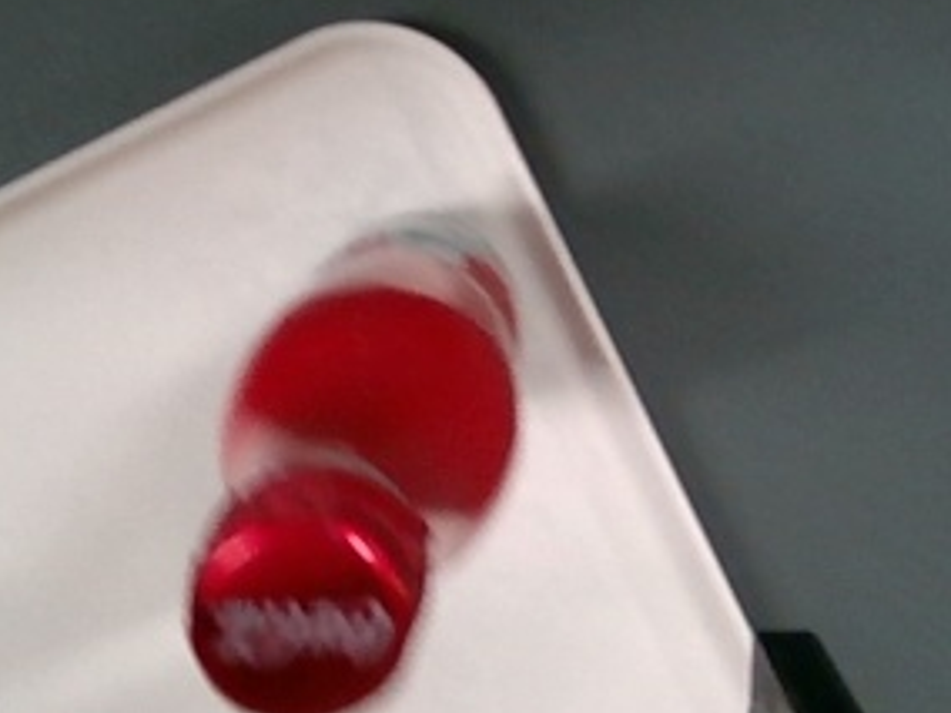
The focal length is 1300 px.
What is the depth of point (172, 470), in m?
0.33
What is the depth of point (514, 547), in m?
0.33
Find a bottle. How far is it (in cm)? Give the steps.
Location: (373, 406)
Edge pixels: (223, 443), (491, 503)
Size in the image = sqrt((491 - 223)^2 + (503 - 443)^2) = 275 px
Real size: about 4.7 cm
Distance = focal length * real size / size in the image = 1300 * 4.7 / 275 = 22.2 cm
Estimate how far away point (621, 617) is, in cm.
33.2
